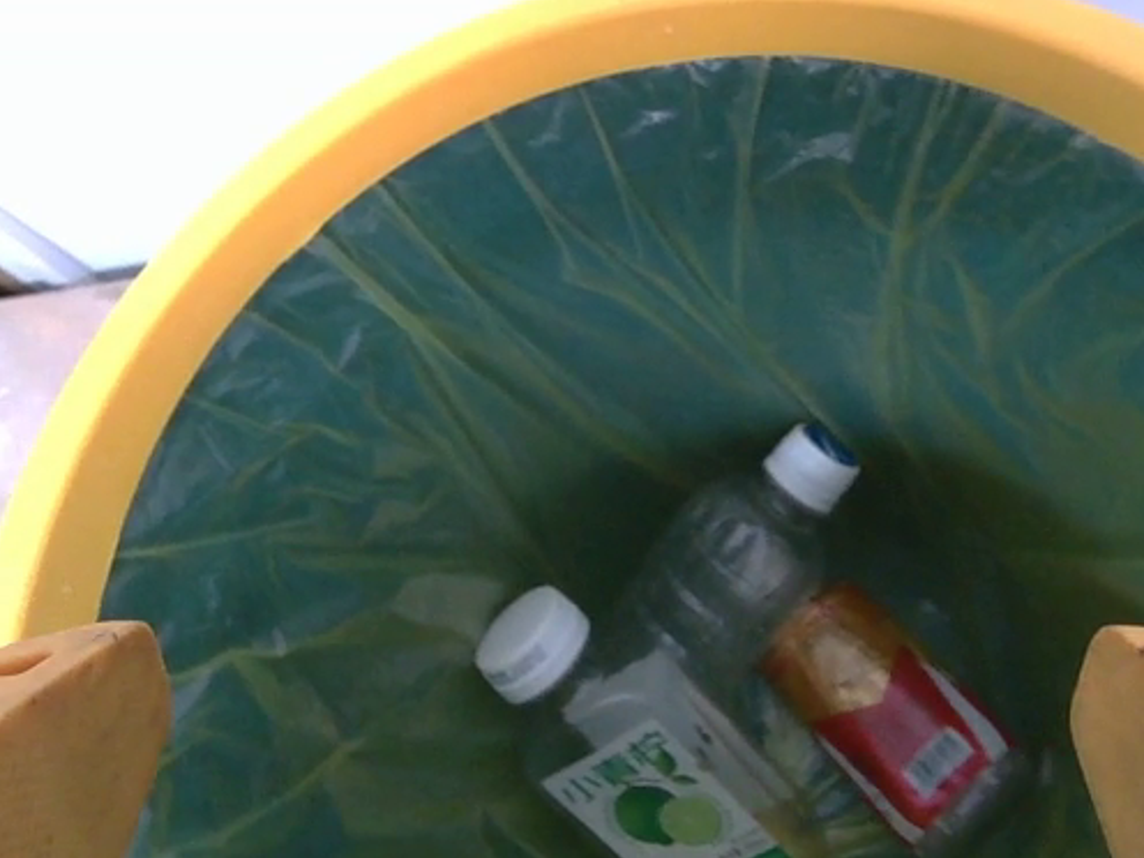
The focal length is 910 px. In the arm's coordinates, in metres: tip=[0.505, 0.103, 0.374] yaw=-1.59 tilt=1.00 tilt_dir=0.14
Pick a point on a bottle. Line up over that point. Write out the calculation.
Bottle: at (630, 748)
Spot straight below the gripper: (805, 807)
Offset right in the image ≈ -0.056 m
Offset up in the image ≈ 0.017 m
Image right, in the arm's axes = (cos(yaw), sin(yaw)) = (cos(-1.59), sin(-1.59)) = (-0.019, -1.000)
Image up, in the arm's axes = (-sin(yaw), cos(yaw)) = (1.000, -0.019)
Move = offset right × image right + offset up × image up = -0.056 × (-0.019, -1.000) + 0.017 × (1.000, -0.019) = (0.018, 0.056) m
Target = tip + move = (0.505, 0.103) + (0.018, 0.056) = (0.523, 0.159) m
Length of the move = √(0.018² + 0.056²) = 0.059 m
Already lined up (within 0.02 m)? 0.059 ≥ 0.02, so no
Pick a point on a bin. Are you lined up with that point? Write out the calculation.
Bin: at (667, 213)
Spot straight below the gripper: (805, 807)
Offset right in the image ≈ -0.013 m
Offset up in the image ≈ 0.141 m
Image right, in the arm's axes = (cos(yaw), sin(yaw)) = (cos(-1.59), sin(-1.59)) = (-0.019, -1.000)
Image up, in the arm's axes = (-sin(yaw), cos(yaw)) = (1.000, -0.019)
Move = offset right × image right + offset up × image up = -0.013 × (-0.019, -1.000) + 0.141 × (1.000, -0.019) = (0.141, 0.010) m
Target = tip + move = (0.505, 0.103) + (0.141, 0.010) = (0.646, 0.113) m
Length of the move = √(0.141² + 0.010²) = 0.141 m
Lined up (within 0.02 m)? 0.141 ≥ 0.02, so no
